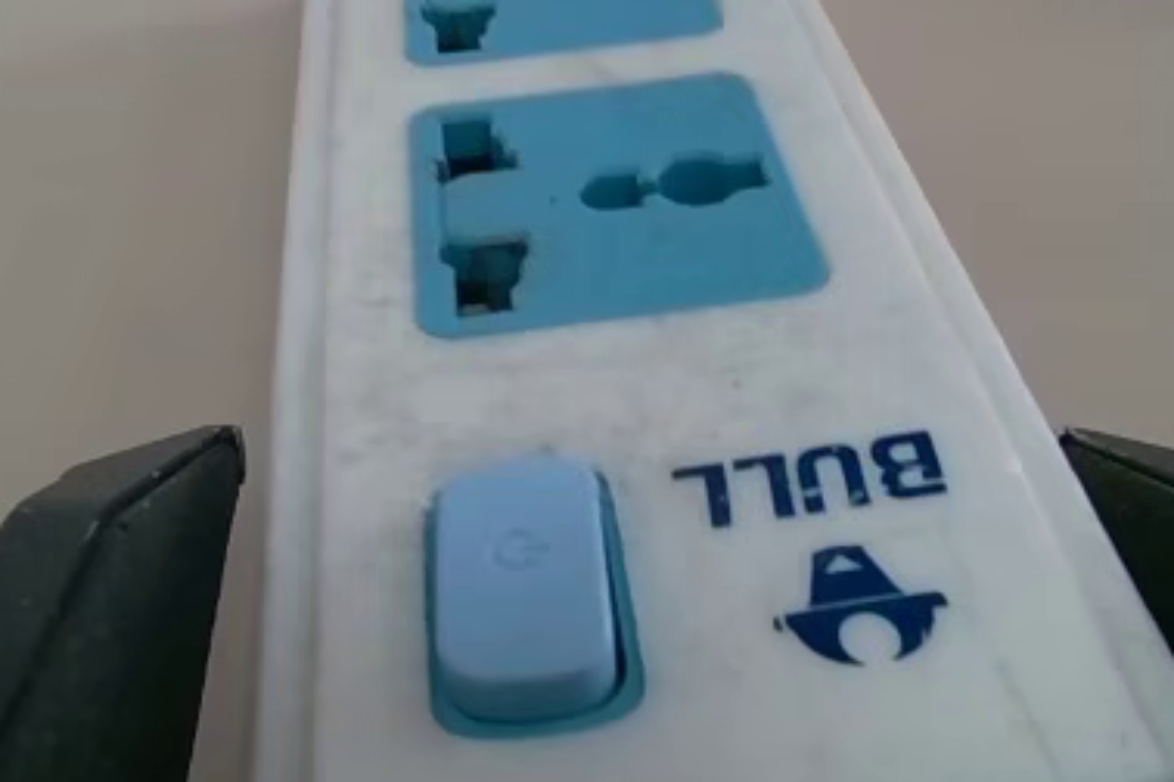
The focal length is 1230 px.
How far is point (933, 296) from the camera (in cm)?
9.2
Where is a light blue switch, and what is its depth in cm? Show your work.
Pixel: (520, 541)
Edges: (434, 595), (620, 590)
Size in pixels = √((620 - 434)² + (595 - 590)²) = 186 px
Actual size ≈ 1.1 cm
Depth = focal length · actual size / size in pixels = 1230 · 1.1 / 186 = 7.3 cm
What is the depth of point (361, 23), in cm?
12.9
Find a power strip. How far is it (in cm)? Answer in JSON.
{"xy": [722, 684], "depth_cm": 7.2}
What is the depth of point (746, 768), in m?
0.069
